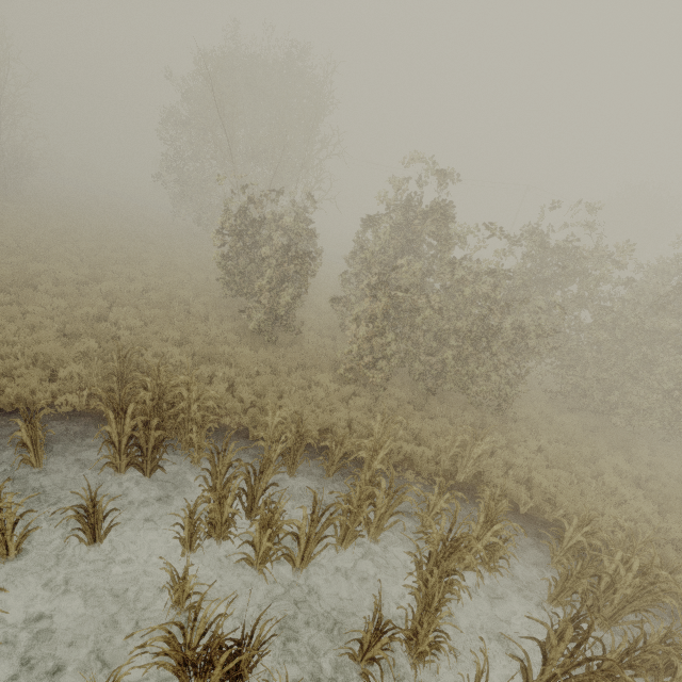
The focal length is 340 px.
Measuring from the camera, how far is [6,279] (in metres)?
11.0

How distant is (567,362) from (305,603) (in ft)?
39.2

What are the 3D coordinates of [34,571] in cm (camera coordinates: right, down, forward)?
(-425, 320, 473)

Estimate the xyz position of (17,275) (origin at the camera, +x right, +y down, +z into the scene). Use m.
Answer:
(-10.71, -2.17, 11.30)

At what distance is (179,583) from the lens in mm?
4332

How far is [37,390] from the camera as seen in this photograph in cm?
708

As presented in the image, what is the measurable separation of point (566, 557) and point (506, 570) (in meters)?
1.31

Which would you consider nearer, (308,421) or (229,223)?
(308,421)

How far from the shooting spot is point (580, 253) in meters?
11.1

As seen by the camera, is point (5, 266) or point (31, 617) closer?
point (31, 617)

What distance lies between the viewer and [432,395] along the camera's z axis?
10391 mm

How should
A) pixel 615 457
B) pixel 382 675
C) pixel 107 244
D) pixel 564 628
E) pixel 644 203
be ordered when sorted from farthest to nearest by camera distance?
pixel 644 203, pixel 107 244, pixel 615 457, pixel 564 628, pixel 382 675

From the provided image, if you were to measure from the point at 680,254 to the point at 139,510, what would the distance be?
1627 cm

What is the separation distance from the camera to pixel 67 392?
25.3 feet

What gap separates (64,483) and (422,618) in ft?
20.2

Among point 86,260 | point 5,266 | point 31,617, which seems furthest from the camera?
point 86,260

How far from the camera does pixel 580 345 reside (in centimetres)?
1276

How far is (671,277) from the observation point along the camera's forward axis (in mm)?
12828

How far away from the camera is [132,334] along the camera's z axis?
1040cm

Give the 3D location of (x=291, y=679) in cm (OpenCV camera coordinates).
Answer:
(-64, 436, 439)

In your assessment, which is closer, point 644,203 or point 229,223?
point 229,223

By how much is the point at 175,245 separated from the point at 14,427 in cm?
1853
